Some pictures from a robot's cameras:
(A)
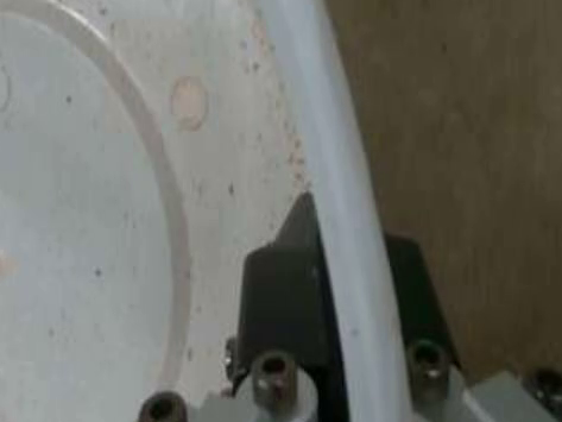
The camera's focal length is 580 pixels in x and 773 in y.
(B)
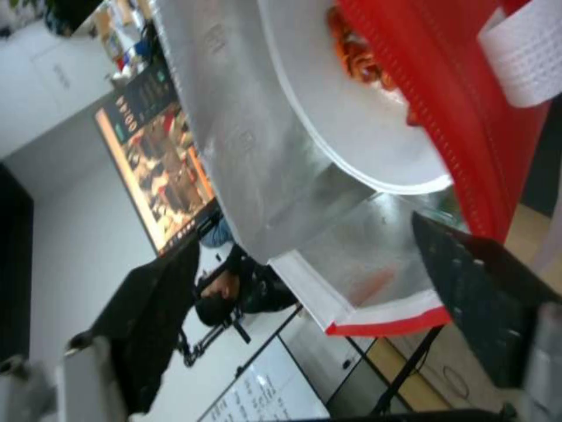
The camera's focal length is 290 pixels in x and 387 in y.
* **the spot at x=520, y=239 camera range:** 42.6 cm
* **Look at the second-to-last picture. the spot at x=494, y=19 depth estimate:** 62.8 cm
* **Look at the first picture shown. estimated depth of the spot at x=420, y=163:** 68.5 cm
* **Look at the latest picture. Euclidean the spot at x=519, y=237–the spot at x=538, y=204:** 5.0 cm
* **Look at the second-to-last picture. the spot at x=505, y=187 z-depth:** 65.1 cm
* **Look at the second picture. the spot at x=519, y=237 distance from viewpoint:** 42.8 cm
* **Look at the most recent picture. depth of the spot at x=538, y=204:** 39.5 cm
